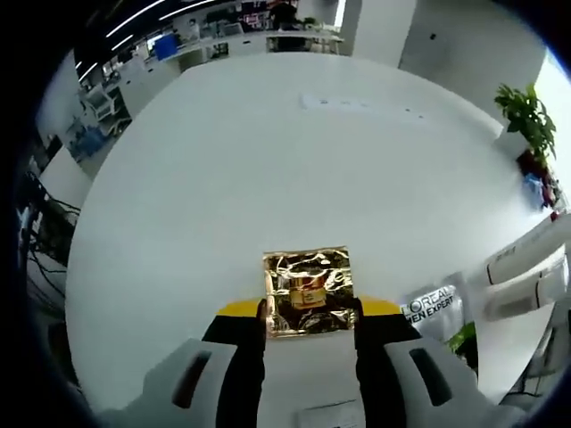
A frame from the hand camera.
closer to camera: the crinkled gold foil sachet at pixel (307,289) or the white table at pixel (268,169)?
the crinkled gold foil sachet
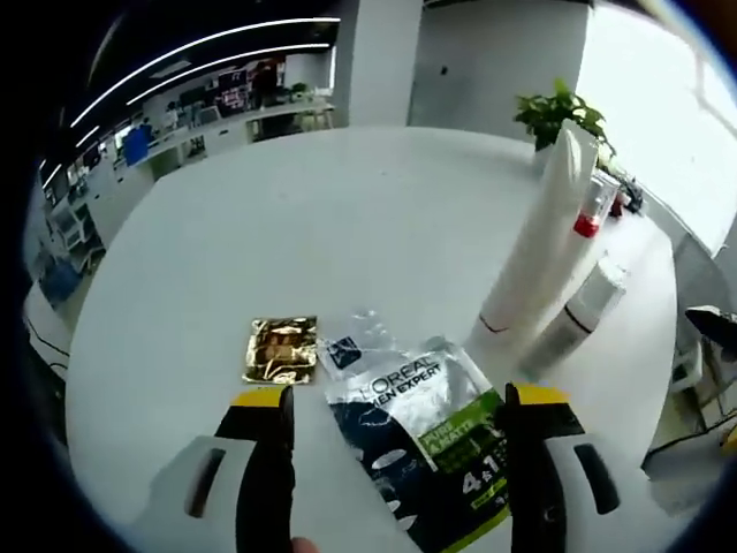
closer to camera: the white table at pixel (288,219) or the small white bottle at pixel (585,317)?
the small white bottle
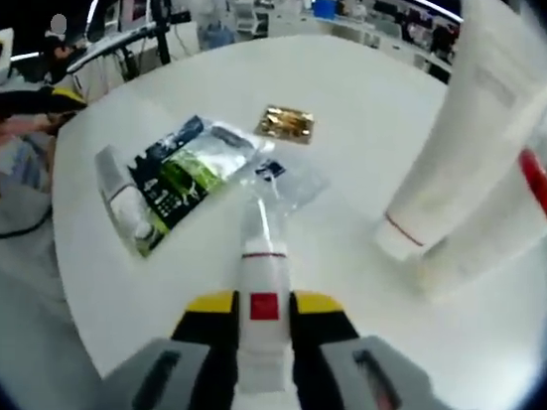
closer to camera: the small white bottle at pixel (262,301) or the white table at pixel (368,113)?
the small white bottle
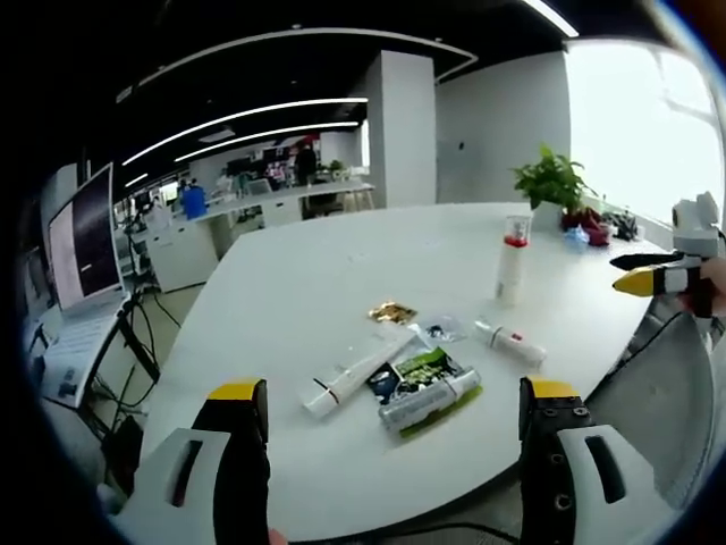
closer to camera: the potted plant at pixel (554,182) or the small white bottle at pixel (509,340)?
the small white bottle
